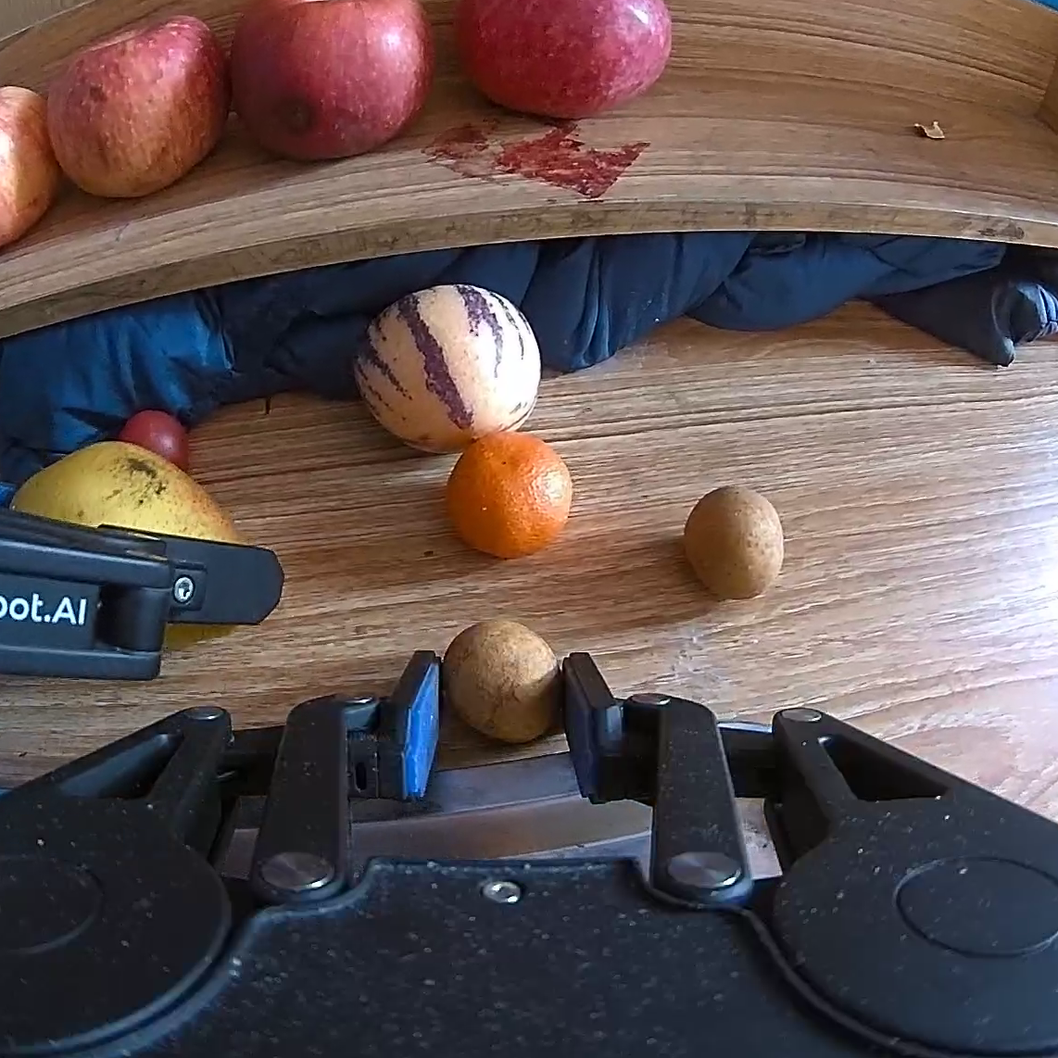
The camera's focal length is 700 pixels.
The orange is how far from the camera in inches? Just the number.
6.8

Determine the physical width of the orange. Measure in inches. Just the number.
1.3

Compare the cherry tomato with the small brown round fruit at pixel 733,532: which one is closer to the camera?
small brown round fruit

